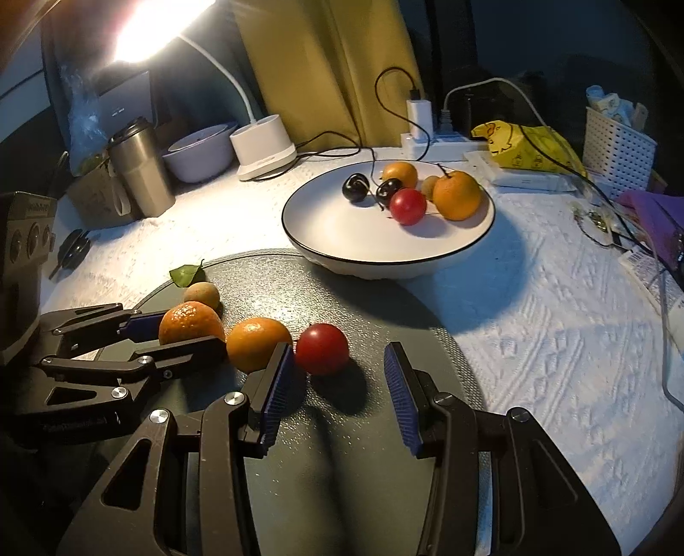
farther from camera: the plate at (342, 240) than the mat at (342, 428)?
Yes
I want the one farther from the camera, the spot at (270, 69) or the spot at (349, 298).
spot at (270, 69)
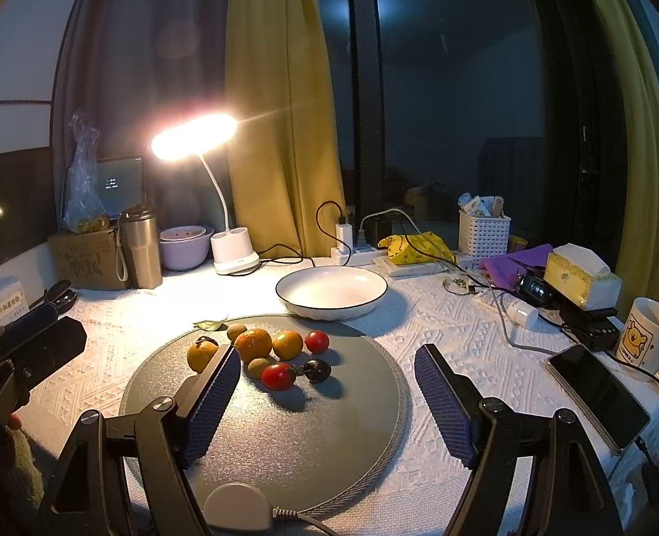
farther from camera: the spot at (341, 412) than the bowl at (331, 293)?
No
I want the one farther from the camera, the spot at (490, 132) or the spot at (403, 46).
spot at (490, 132)
